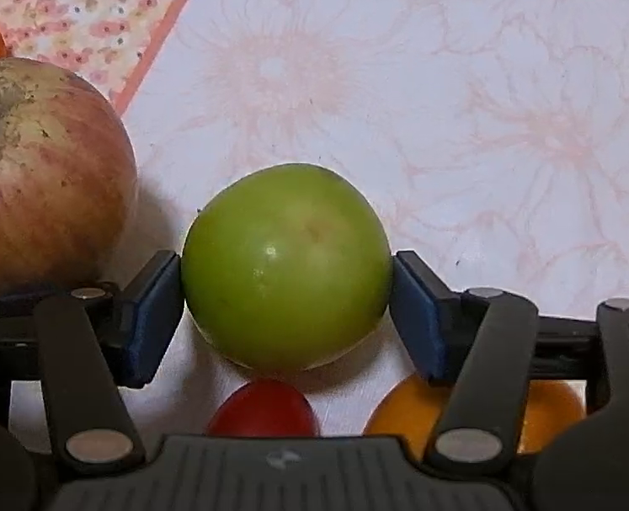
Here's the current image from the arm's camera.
- Depth of pixel (242,294) from the viewer in centimetres?
- It's 13 cm away.
- Depth of pixel (57,119) from the viewer in centimetres?
- It's 14 cm away.
- Depth of pixel (23,76) from the viewer in centimetres?
- It's 14 cm away.
- Depth of pixel (54,152) from the viewer in centimetres?
- It's 14 cm away.
- Depth of pixel (114,121) from the viewer in centimetres?
- It's 16 cm away.
- Depth of pixel (167,273) from the viewer in centimetres?
- It's 13 cm away.
